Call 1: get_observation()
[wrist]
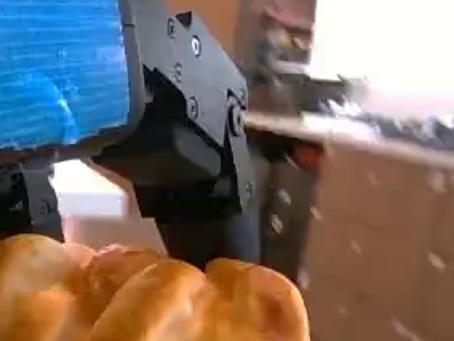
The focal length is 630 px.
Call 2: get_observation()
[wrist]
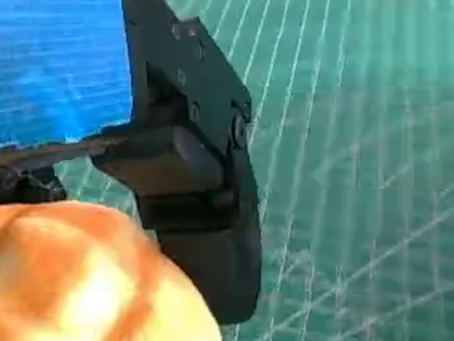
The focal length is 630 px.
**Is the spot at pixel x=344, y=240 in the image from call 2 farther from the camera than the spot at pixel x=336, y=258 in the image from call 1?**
no

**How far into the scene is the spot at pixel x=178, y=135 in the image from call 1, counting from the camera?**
13 centimeters

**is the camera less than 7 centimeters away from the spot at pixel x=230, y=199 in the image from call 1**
no

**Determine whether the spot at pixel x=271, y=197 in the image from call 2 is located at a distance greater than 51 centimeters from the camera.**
no

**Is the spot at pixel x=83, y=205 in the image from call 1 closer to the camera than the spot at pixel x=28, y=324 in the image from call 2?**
no

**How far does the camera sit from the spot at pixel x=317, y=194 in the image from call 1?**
255 centimeters

